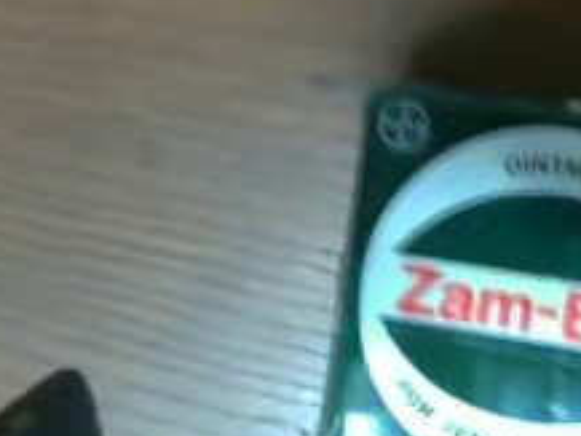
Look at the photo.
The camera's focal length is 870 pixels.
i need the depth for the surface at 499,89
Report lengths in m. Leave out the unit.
0.147

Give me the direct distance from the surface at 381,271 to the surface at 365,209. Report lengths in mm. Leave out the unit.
10

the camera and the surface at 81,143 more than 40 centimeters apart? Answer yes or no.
No.

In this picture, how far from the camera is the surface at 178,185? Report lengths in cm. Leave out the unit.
17.0

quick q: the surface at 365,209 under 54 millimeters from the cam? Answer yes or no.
No.

